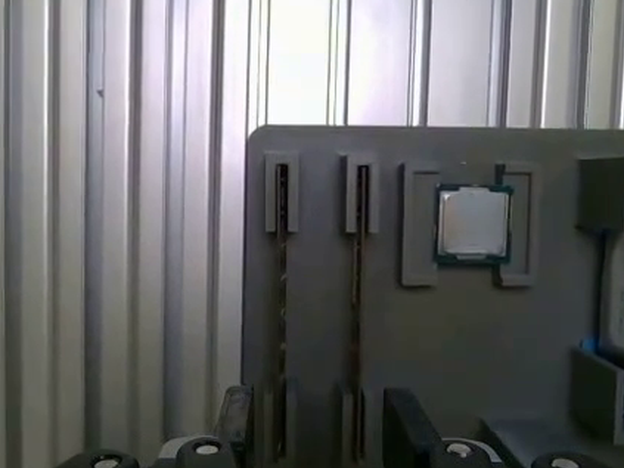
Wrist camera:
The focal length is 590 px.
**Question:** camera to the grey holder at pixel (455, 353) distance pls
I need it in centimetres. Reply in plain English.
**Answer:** Roughly 29.0 centimeters.

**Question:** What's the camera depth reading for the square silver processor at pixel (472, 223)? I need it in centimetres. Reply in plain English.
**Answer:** 27.3 centimeters or so.

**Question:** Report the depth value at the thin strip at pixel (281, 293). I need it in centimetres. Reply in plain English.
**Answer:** That's 28.2 centimeters.

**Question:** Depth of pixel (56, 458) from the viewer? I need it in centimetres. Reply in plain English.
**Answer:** The camera is 28.6 centimeters from pixel (56, 458).

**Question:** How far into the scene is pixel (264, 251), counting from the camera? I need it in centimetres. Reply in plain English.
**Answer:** Roughly 28.1 centimeters from the viewpoint.

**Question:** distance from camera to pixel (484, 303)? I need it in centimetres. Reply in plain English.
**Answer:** About 28.9 centimeters from the camera.

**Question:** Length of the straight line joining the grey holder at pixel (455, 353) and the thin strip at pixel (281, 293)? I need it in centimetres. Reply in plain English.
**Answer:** Approximately 9.0 centimeters.

